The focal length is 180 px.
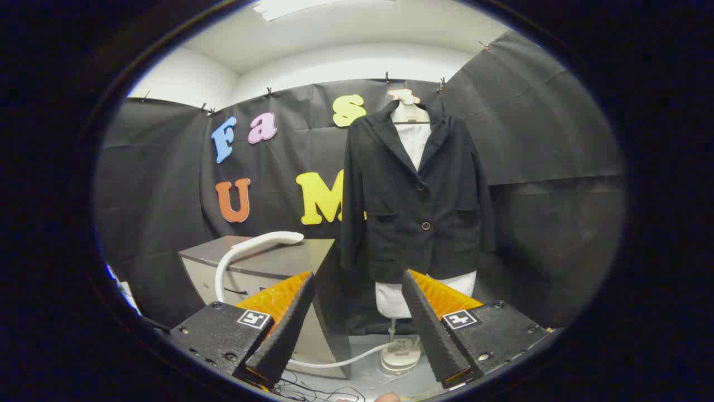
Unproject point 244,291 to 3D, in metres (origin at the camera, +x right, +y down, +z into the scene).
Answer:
(-0.335, 0.287, 0.363)

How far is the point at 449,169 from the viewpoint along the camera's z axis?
481mm

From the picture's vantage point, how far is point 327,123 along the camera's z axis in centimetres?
89.1

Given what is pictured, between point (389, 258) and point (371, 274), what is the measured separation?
8.8 cm

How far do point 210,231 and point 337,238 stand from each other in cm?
94.9

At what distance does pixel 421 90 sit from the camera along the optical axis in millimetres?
822

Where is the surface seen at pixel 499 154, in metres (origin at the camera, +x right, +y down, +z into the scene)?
(0.532, -0.217, 0.516)

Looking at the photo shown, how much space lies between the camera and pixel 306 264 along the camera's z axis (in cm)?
42.2

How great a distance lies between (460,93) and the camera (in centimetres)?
60.0

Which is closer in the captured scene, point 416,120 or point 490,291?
point 416,120

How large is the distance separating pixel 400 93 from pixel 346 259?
100.5 cm

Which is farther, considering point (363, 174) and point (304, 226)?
point (304, 226)

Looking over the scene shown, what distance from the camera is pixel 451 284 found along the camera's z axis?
445mm

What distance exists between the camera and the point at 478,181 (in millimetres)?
470

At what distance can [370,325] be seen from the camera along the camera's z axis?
0.908 metres

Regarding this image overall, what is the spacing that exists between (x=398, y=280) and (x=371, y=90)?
108.7 centimetres

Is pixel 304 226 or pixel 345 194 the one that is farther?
pixel 304 226

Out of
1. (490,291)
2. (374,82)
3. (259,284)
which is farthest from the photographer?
(374,82)

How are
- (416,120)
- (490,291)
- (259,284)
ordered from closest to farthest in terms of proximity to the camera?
1. (259,284)
2. (416,120)
3. (490,291)

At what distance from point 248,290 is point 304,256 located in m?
0.211

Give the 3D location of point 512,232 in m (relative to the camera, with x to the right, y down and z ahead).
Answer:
(0.625, 0.139, 0.535)

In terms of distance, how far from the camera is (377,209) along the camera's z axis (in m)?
0.520

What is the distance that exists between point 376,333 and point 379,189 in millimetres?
1140
